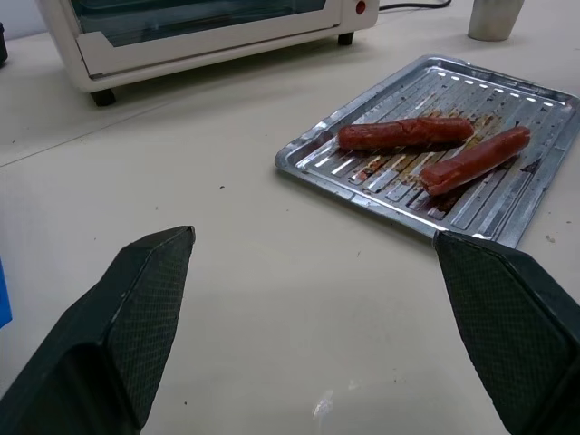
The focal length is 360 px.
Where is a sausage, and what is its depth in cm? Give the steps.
Position in the image: (439, 177)
Edges: (472, 149), (482, 173)
Size in pixels = sqrt((482 - 472)**2 + (173 - 149)**2) = 26 px
Actual size ~ 1.6 cm
Distance = focal length * actual size / size in pixels = 360 * 1.6 / 26 = 22.2 cm
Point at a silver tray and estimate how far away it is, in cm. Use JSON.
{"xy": [494, 207], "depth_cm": 20.1}
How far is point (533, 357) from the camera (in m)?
0.061
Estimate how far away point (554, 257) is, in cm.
17.7
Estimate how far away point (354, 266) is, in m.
0.179
